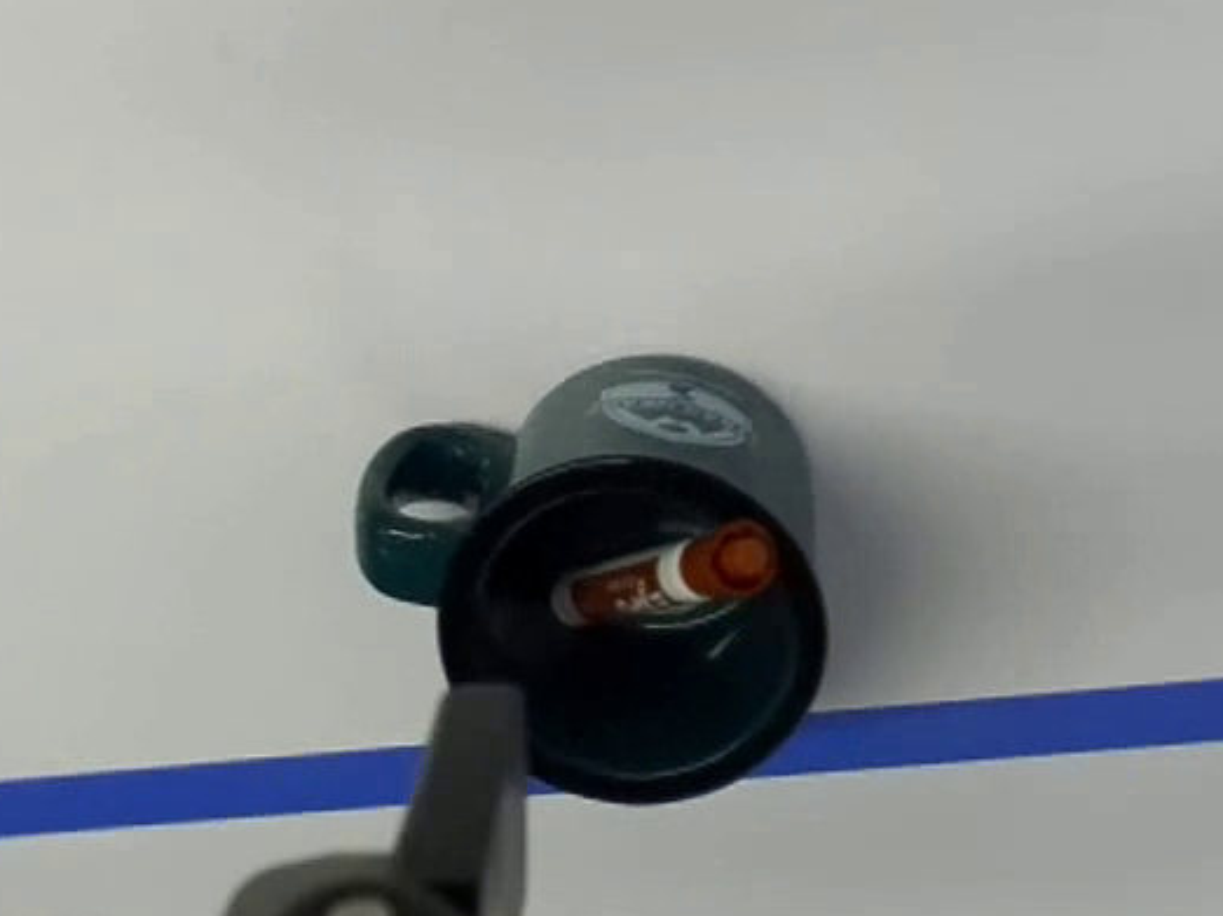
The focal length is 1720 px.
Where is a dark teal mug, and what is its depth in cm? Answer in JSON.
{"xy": [654, 453], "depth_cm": 43.7}
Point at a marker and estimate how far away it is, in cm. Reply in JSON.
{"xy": [706, 570], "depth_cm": 42.6}
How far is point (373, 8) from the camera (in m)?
0.476
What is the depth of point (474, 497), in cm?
51.3
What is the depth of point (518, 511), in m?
0.440
